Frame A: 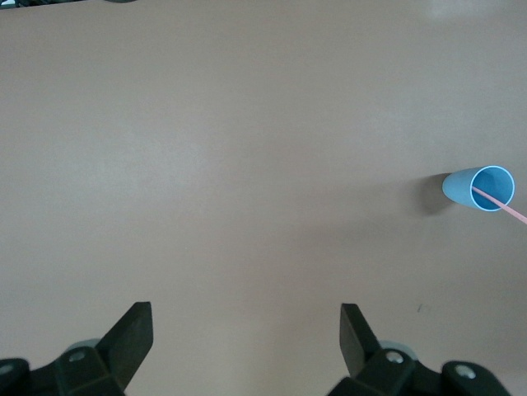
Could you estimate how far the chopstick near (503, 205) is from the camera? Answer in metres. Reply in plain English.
It's about 0.517 m away.
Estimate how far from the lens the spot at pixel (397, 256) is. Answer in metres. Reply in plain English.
Somewhere near 0.646 m.
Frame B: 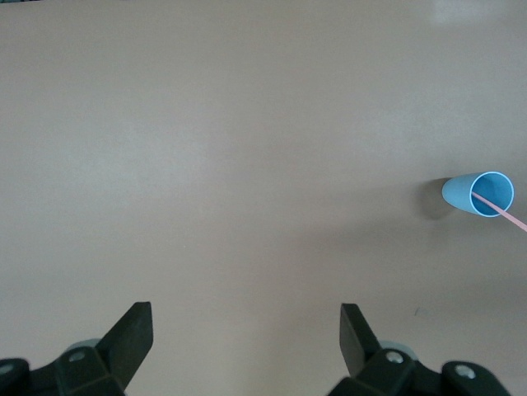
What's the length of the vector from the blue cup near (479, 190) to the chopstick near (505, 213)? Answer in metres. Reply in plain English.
Somewhere around 0.100 m.
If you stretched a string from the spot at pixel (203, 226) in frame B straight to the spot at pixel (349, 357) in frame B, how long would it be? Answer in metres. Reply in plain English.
I get 0.519 m.
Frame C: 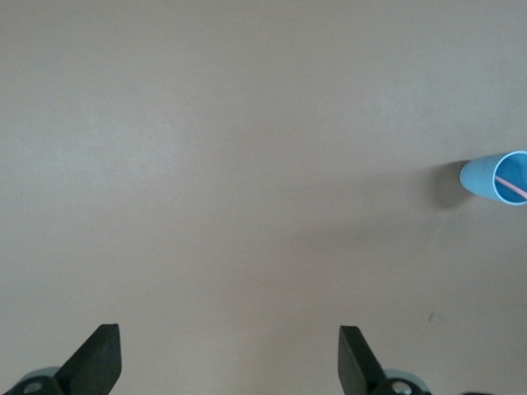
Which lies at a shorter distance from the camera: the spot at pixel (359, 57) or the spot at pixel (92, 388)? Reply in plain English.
the spot at pixel (92, 388)
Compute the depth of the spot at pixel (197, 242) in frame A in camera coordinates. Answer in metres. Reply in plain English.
Its depth is about 0.630 m.
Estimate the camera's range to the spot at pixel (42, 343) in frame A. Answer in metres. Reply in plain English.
About 0.637 m.
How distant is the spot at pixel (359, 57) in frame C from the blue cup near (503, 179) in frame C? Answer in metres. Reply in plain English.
Looks like 0.293 m.
